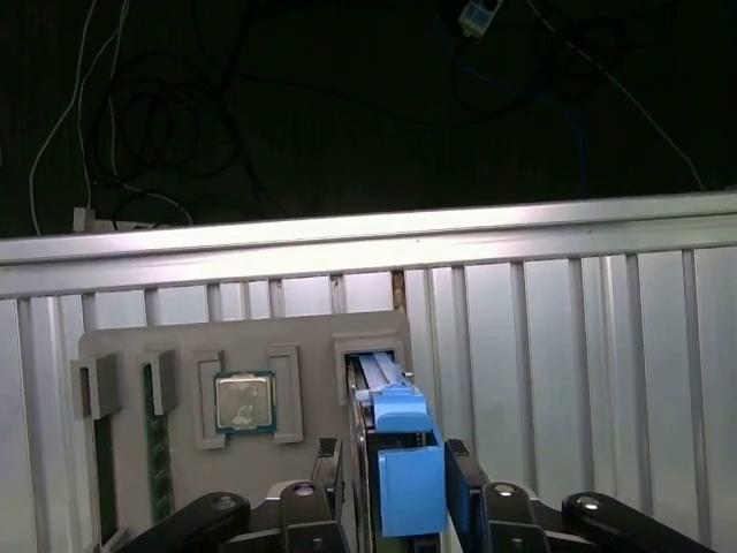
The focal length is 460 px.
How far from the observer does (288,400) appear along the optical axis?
27.6 cm

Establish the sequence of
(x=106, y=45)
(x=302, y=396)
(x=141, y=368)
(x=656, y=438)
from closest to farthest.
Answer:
(x=141, y=368), (x=302, y=396), (x=656, y=438), (x=106, y=45)

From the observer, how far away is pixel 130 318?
0.289m

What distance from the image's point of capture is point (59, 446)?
0.288 meters

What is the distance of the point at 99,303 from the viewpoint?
0.945 ft

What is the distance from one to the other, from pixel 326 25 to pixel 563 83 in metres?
0.611

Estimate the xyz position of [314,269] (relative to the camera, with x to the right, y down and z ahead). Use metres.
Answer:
(-0.035, -0.009, 0.295)

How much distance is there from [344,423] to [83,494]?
0.175 metres

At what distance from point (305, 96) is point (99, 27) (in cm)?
53.1

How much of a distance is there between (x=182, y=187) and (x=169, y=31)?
1.252 ft

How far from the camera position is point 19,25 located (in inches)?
43.27

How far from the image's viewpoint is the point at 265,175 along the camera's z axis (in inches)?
43.99

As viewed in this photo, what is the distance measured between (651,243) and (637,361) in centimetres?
8.0

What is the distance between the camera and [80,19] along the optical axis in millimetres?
1101

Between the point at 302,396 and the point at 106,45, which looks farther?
the point at 106,45

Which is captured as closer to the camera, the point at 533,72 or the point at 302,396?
the point at 302,396

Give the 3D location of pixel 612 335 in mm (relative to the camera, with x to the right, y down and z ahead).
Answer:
(164, 36, 305)

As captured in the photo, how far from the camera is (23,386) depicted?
0.286 meters

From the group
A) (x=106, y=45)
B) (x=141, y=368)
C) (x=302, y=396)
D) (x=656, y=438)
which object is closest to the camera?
(x=141, y=368)

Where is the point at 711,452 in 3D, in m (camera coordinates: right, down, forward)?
(0.235, 0.116, 0.309)

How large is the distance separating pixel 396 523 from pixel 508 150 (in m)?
1.135

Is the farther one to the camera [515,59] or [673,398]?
[515,59]

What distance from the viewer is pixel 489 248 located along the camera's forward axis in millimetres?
300
